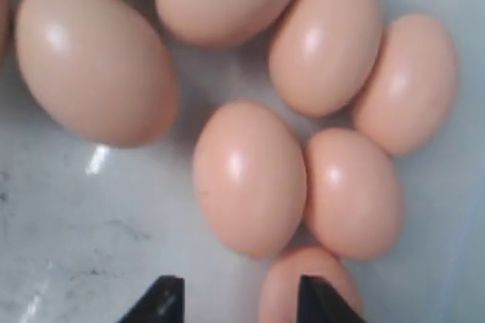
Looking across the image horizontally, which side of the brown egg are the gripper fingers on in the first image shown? Left
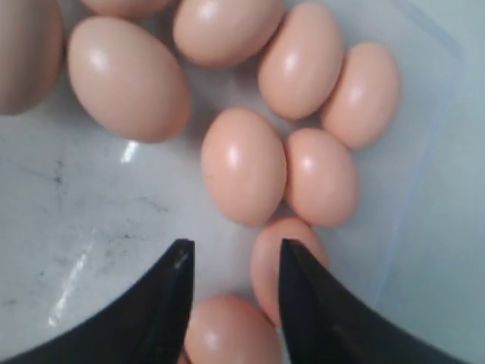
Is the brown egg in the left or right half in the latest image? Right
